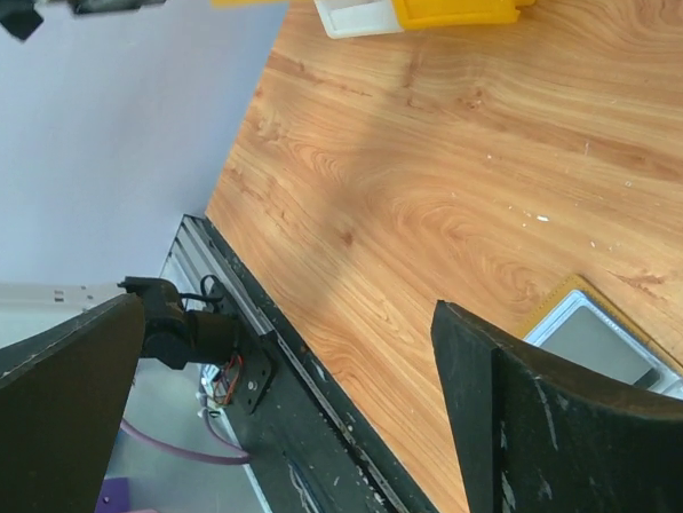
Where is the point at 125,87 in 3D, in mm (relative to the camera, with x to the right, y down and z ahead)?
(-316, -246, 687)

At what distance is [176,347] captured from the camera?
0.52 meters

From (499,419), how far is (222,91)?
0.76 m

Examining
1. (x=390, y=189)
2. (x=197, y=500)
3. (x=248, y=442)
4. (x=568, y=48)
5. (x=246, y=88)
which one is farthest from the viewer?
(x=246, y=88)

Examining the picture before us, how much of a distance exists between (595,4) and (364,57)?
24.6 cm

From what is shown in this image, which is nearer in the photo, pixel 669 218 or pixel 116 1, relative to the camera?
pixel 116 1

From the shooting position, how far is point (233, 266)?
0.67 metres

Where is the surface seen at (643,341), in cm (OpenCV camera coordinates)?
(16.4, 4.6, 27.9)

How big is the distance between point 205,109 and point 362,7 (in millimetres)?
370

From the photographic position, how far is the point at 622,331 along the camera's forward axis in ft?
0.92

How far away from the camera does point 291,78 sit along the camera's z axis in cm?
65.0

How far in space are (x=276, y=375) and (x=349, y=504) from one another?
0.16 meters

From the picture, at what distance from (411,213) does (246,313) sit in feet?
0.89

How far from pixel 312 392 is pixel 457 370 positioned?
15.16 inches

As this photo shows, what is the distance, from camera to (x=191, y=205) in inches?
32.48

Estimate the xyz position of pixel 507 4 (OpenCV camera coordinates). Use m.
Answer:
(0.118, -0.180, 0.354)

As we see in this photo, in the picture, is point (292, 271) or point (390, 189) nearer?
point (390, 189)

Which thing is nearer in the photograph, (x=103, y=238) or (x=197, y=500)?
(x=197, y=500)

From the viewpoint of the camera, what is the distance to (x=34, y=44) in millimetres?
610

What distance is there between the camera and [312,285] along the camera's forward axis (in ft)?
1.71

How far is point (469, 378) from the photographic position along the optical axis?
116 mm

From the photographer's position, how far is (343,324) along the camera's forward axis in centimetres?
47.2

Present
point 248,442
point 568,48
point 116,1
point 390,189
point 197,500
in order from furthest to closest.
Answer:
point 197,500 > point 248,442 > point 390,189 > point 568,48 > point 116,1
